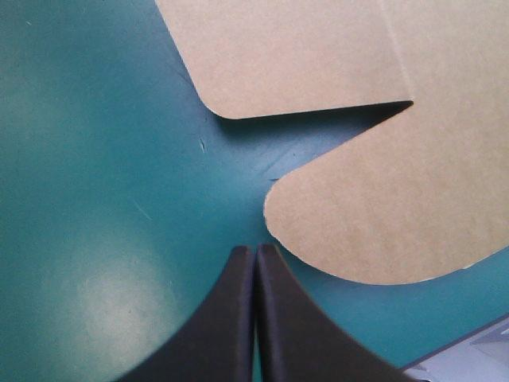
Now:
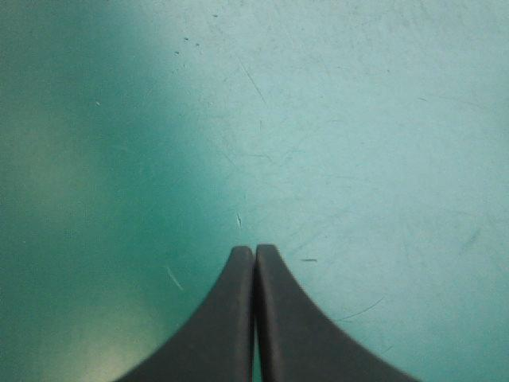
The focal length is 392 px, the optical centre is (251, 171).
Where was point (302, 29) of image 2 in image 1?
out of view
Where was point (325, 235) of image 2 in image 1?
[293, 153]
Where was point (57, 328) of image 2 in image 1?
[26, 267]
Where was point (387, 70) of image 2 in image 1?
out of view
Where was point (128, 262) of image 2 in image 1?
[90, 196]
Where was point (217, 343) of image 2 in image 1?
on the gripper
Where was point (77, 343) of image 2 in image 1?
[49, 279]
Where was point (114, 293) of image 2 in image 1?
[79, 228]
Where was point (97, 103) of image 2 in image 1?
[27, 21]
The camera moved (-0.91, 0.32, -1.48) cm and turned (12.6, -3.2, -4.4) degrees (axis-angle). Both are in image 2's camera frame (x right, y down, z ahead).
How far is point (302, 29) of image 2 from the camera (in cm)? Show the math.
Match in image 1: out of view, so can't triangulate
Depth by eye ≈ 29.7 cm
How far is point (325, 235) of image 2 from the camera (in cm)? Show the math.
Match in image 1: (293, 153)
Lens distortion: small
Corrected for the turn = (293, 153) rotated by (-12.6, 3.2, 4.4) degrees = (314, 244)
Disparity in x = 314 − 325 = -11 px
Pixels from centre = 314 − 251 = 63 px
Depth = (focal length × move right − pixels from centre × move ahead) ÷ disparity = (392 × (-0.91) − 63 × (-1.48)) ÷ (-11) = (-356.72 − (-93.24)) ÷ (-11) = -263.48 ÷ (-11) = 24.0 cm
